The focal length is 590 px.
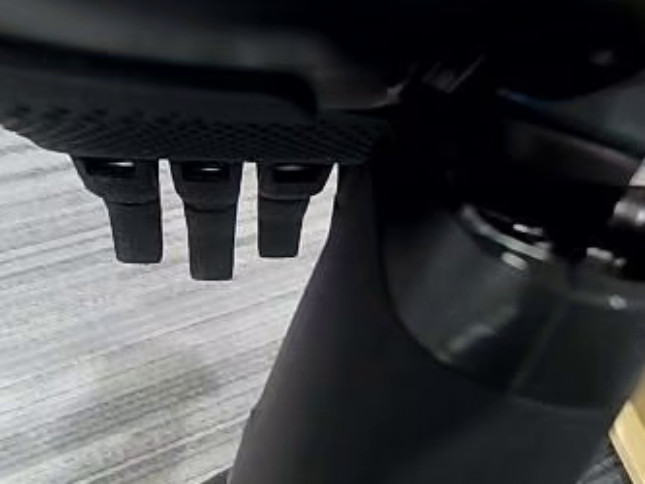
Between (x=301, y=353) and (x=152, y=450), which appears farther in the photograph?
(x=152, y=450)

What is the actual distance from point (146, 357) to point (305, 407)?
0.49m

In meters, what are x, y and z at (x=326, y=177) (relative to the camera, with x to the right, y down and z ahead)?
(0.000, -0.015, 0.135)

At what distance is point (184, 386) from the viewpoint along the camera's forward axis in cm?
52.9

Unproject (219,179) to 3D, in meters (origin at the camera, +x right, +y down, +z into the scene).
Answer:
(-0.023, -0.014, 0.126)

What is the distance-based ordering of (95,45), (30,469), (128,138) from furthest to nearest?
(30,469) → (128,138) → (95,45)

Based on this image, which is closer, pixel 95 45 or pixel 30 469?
pixel 95 45

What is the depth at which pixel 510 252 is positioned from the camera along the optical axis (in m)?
0.06

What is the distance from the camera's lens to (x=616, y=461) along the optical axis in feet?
2.04

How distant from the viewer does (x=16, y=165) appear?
543 millimetres

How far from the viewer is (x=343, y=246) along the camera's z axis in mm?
64

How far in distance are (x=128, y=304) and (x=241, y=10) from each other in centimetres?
52.3

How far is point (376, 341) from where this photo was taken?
0.06 metres

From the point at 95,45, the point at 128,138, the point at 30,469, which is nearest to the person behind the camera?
the point at 95,45

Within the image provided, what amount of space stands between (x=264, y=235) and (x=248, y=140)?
0.281 feet

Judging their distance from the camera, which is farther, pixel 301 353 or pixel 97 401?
pixel 97 401

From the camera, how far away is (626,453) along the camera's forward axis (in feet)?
1.83

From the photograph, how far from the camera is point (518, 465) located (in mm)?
59

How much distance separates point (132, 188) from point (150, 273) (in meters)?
0.44

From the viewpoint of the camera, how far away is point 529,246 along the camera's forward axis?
5.6 cm

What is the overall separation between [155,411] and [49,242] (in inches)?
7.41

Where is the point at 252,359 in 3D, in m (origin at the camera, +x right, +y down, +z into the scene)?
(-0.069, 0.115, 0.560)

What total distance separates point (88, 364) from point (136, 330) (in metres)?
0.05
